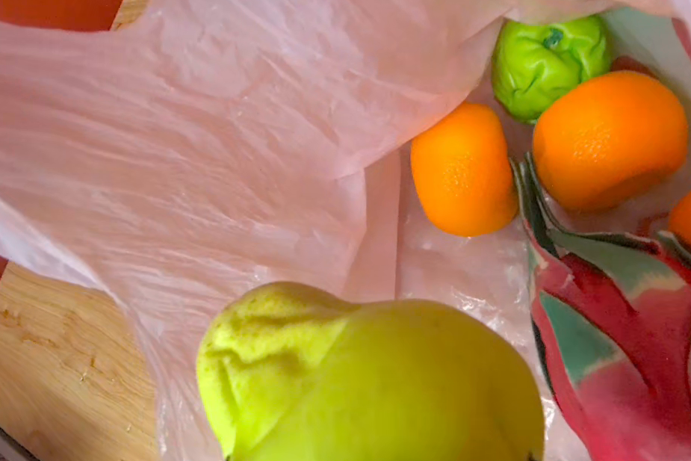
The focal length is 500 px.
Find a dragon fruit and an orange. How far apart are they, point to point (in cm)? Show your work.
Dragon fruit: pixel (674, 396), depth ~ 17.9 cm
Orange: pixel (609, 141), depth ~ 24.2 cm
Offset in the image plane ~ 9.2 cm
Depth offset = 24.2 - 17.9 = 6.3 cm
Distance = sqrt(offset in the image plane**2 + depth offset**2) = sqrt(9.2**2 + 6.3**2) = 11.2 cm
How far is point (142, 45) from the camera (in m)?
0.184
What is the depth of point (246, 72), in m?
0.206
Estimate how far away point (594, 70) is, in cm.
27.4
